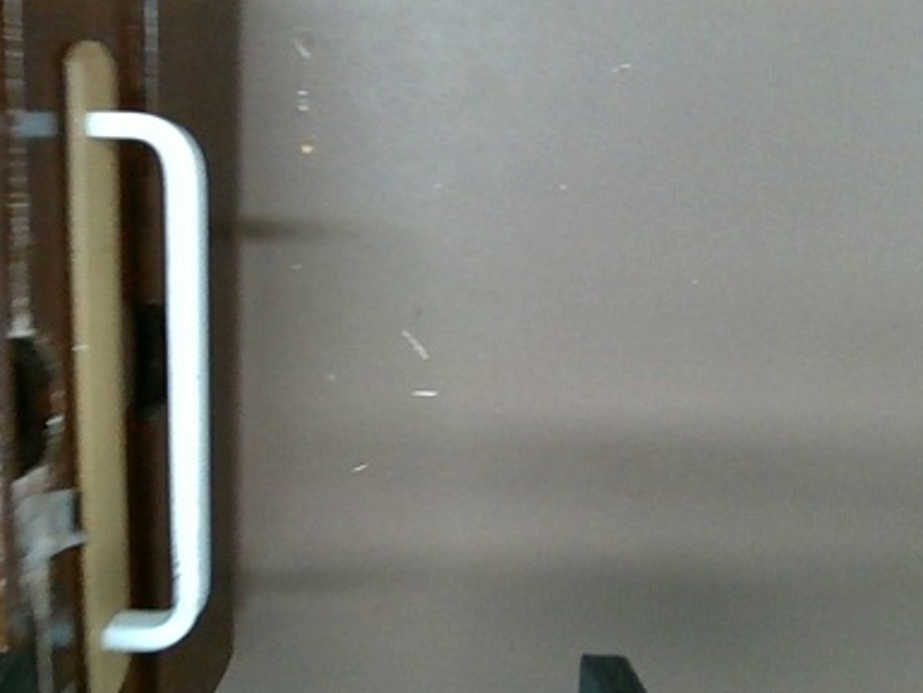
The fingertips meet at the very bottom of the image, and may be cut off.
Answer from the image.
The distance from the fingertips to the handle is 5.5 in.
